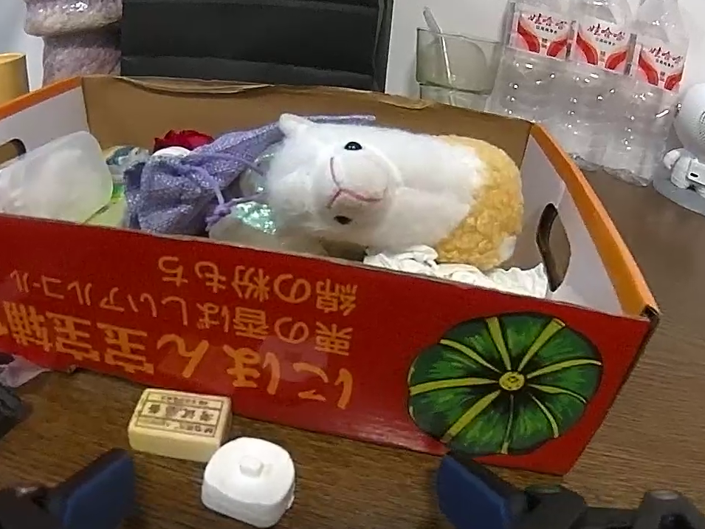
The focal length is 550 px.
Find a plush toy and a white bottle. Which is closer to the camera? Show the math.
Plush toy: pixel (380, 189), depth ≈ 19.7 cm
White bottle: pixel (60, 179), depth ≈ 24.5 cm
Depths: 19.7 < 24.5
Closer: plush toy
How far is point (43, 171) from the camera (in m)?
0.240
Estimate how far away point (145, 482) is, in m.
0.170
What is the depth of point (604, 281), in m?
0.171
